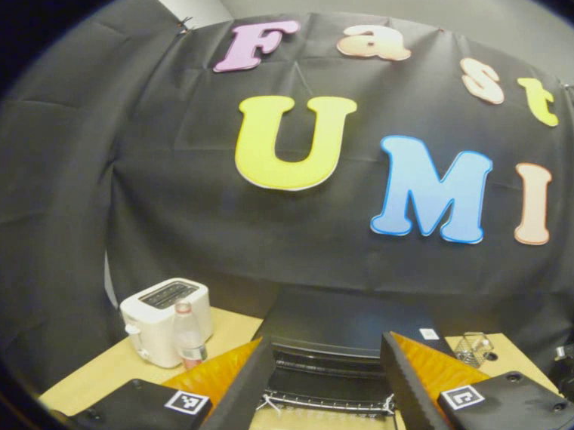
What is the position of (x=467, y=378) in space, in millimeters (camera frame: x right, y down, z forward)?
(76, 80, 58)

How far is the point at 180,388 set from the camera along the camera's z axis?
0.236ft

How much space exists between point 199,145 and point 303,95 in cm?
37.1

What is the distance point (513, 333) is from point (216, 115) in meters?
1.43

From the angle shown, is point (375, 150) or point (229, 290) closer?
point (375, 150)

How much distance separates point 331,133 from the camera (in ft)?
2.10

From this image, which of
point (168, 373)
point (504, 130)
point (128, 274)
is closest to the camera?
point (168, 373)

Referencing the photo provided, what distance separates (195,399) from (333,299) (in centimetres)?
49.0

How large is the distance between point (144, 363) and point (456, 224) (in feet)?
3.11

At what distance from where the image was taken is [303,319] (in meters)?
0.41

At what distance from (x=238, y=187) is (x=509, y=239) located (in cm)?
88.4

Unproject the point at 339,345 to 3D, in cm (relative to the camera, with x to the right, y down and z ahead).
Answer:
(7.8, 23.5, 32.6)

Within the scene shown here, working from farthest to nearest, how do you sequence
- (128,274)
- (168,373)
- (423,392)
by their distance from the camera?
(128,274) > (168,373) > (423,392)

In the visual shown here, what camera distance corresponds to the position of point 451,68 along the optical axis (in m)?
0.53

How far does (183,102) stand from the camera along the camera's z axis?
0.74 metres

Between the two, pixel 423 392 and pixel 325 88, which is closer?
pixel 423 392

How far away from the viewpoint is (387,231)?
0.64 meters

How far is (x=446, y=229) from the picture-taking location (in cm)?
58.3

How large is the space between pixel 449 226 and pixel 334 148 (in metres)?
0.42

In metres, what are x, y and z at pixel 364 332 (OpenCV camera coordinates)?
(0.133, 0.236, 0.365)

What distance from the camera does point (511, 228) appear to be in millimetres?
521

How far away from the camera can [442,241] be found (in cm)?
59.1

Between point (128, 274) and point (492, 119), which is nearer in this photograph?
point (492, 119)
